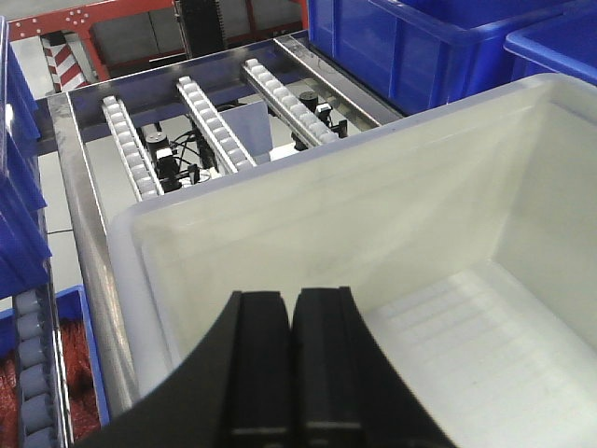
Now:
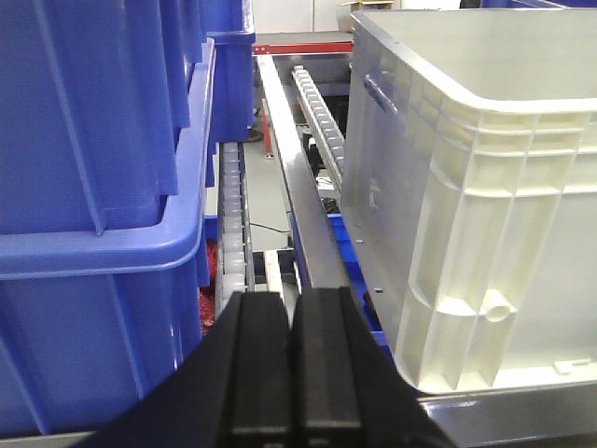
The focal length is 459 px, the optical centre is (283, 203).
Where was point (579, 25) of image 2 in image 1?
[422, 145]
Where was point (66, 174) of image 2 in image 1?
out of view
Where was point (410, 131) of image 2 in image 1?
out of view
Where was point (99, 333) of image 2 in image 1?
out of view
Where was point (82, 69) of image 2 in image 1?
out of view
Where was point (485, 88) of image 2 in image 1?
[326, 241]
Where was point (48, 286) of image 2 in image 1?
out of view
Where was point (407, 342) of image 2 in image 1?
out of view
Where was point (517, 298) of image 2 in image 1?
out of view
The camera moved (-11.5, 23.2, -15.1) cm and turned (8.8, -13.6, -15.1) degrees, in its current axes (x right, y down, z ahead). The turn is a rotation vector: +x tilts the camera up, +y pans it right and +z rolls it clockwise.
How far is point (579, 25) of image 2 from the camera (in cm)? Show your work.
Same point in image 1: (422, 145)
Lens distortion: small
Corrected for the turn = (422, 145) rotated by (-8.8, 13.6, 15.1) degrees = (554, 271)
Disparity in y = 271 - 25 = 246 px
Pixels from centre = 271 - 203 = 68 px
Depth = (focal length × move down - pixels from centre × move ahead) / disparity = (459 × 23.2 - 68 × (-15.1)) / 246 = (10648.8 - (-1026.8)) / 246 = 11675.6 / 246 = 47.5 cm
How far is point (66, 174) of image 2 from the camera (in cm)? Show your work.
Same point in image 1: out of view, so can't triangulate
Depth ≈ 21.6 cm
